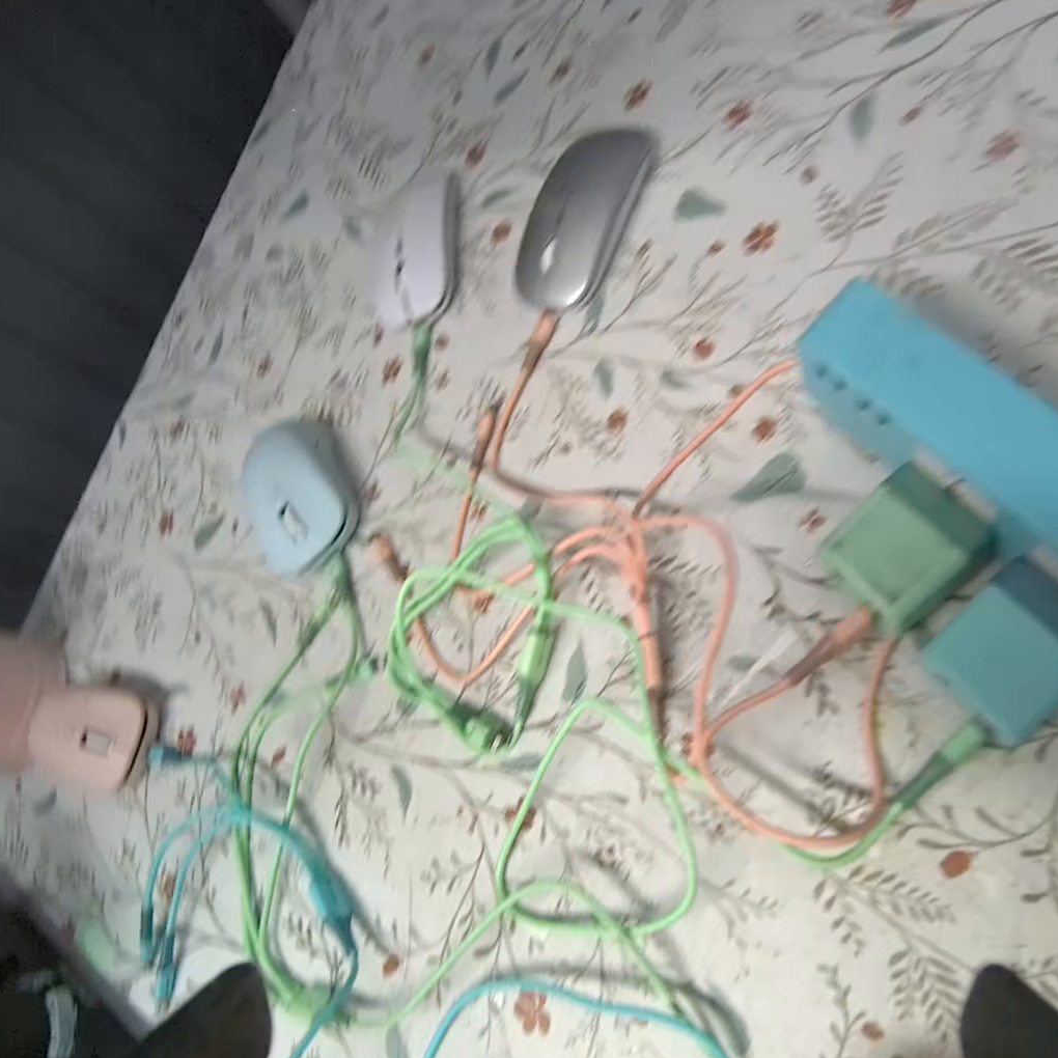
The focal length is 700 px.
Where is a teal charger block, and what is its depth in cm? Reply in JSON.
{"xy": [1024, 645], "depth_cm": 22.6}
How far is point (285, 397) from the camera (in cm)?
48.2
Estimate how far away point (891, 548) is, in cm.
24.8
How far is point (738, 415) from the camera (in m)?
0.328
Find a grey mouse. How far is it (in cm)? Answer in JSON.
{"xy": [588, 192], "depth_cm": 37.7}
